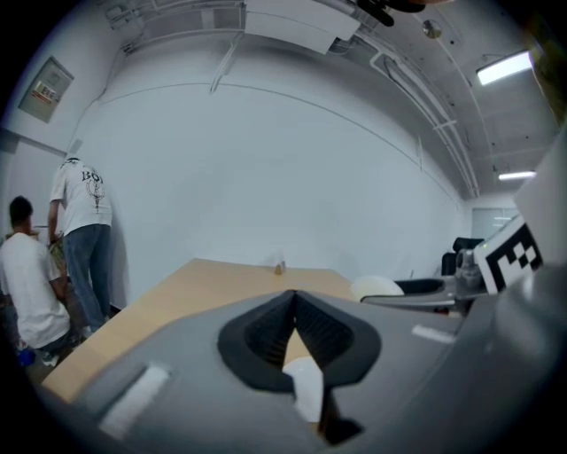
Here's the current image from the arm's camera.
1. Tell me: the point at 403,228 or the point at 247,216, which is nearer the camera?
The point at 247,216 is closest.
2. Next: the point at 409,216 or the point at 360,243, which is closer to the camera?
That's the point at 360,243.
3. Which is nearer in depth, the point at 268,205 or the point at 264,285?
Going with the point at 264,285.
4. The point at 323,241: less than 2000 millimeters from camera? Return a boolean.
true
